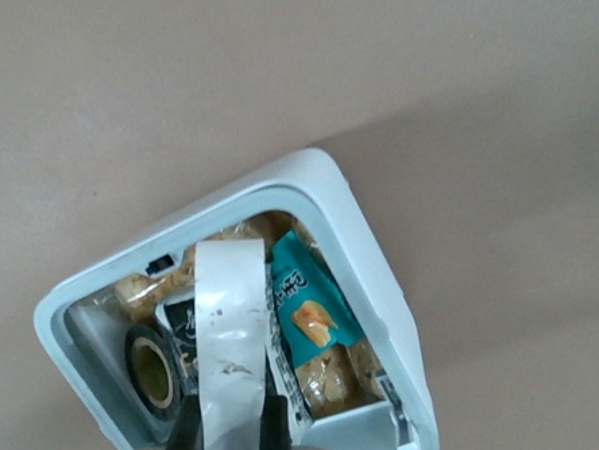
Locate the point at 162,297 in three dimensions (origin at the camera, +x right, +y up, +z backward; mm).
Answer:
(-67, -36, -251)

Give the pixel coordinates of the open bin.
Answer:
(368, 272)

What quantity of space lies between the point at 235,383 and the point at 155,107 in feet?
0.74

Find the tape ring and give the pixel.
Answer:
(147, 366)

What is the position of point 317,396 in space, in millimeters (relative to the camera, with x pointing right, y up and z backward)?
(9, -90, -275)

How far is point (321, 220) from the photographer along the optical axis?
20.3 centimetres

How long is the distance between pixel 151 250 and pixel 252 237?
0.05 meters

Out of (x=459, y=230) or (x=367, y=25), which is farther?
(x=459, y=230)

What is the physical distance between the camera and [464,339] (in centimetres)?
34.4

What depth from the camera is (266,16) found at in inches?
11.74

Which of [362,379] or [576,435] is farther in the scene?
[576,435]

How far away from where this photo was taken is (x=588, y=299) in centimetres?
32.4

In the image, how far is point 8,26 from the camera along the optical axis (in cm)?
31.9

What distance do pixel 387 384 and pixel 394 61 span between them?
0.17 m

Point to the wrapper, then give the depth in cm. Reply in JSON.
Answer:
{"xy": [305, 312], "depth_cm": 23.9}

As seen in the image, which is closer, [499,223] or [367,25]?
[367,25]

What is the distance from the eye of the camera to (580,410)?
0.35 m

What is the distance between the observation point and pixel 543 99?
0.29 meters

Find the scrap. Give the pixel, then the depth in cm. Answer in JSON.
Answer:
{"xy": [231, 327], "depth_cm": 14.4}

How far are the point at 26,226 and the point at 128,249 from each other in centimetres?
18.7

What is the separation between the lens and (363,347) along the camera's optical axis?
0.26 meters
